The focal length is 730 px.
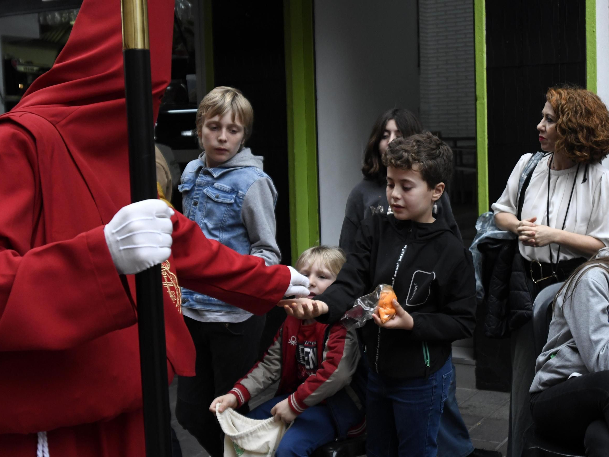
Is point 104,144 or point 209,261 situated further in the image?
point 209,261

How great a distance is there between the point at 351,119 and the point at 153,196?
4.94 metres

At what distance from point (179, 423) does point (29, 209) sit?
2177 millimetres

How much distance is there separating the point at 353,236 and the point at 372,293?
3.78 ft

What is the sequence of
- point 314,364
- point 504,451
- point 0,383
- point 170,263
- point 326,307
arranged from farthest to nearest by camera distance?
point 504,451 → point 314,364 → point 326,307 → point 170,263 → point 0,383

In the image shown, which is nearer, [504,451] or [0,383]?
[0,383]

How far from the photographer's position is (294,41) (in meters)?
5.66

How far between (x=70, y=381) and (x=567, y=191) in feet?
8.36

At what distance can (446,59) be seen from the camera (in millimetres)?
8128

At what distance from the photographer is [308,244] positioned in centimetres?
584

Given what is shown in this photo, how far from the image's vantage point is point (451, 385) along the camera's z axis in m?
3.55

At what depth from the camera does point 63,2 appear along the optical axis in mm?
4313

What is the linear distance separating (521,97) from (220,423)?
2796 millimetres

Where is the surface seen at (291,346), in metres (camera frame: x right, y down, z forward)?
(-0.06, 0.52, 3.23)

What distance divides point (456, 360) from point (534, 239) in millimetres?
2095

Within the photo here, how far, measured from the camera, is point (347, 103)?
6.17m

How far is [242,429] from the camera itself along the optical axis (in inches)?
118

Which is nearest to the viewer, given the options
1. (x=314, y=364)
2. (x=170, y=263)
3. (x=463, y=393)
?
(x=170, y=263)

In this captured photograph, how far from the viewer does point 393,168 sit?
293 cm

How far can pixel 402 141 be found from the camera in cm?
300

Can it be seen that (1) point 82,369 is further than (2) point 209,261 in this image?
No

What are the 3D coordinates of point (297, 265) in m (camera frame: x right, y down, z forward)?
(-0.03, 0.17, 3.34)

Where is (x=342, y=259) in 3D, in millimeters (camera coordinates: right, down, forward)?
(172, 141, 3310)
